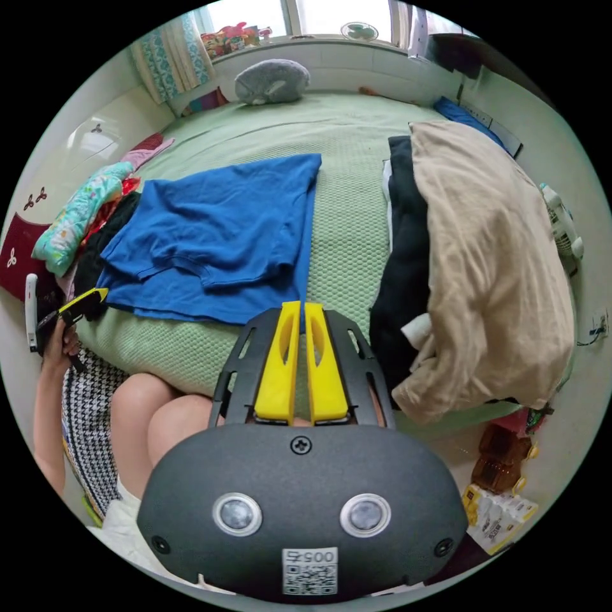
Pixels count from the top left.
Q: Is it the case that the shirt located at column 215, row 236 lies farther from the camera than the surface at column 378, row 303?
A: yes
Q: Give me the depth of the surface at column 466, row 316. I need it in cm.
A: Roughly 8 centimetres.
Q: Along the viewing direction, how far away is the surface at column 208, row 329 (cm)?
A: Its depth is about 22 centimetres.
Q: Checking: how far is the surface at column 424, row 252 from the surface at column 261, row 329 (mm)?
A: About 153 millimetres.
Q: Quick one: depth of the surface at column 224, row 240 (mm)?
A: It's about 240 millimetres away.
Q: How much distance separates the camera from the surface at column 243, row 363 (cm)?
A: Maybe 7 centimetres.
